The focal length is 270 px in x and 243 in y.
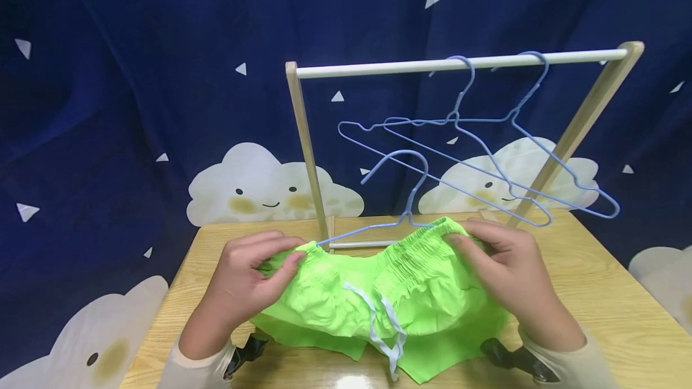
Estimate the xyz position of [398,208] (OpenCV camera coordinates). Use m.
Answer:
(0.132, 0.040, 0.690)

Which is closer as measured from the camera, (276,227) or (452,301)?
(452,301)

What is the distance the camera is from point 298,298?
32.4 cm

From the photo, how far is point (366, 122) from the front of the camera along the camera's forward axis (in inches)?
20.65

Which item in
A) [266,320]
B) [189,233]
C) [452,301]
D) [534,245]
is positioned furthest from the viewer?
[189,233]

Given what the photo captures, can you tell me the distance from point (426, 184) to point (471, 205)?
144 mm

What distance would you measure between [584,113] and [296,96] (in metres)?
0.419

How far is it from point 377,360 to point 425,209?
0.395 metres

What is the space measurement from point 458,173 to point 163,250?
667 mm

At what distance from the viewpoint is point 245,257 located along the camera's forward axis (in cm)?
27.8

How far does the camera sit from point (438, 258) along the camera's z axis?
0.319 meters

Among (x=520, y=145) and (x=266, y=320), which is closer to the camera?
(x=266, y=320)

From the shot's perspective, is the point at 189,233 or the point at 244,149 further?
the point at 189,233

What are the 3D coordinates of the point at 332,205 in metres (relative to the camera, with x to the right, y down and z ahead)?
(-0.036, 0.030, 0.701)

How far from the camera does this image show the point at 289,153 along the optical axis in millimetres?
582

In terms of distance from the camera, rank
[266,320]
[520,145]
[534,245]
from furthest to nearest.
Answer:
[520,145] → [266,320] → [534,245]

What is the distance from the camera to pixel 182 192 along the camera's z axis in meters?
0.608

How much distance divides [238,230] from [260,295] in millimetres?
461

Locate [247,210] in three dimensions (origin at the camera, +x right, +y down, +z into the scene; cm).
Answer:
(-25.7, 4.6, 70.1)

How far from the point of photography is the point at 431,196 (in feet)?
2.219

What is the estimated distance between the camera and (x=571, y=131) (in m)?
0.430

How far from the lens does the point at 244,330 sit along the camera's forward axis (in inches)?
20.13

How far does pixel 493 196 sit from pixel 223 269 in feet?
2.090
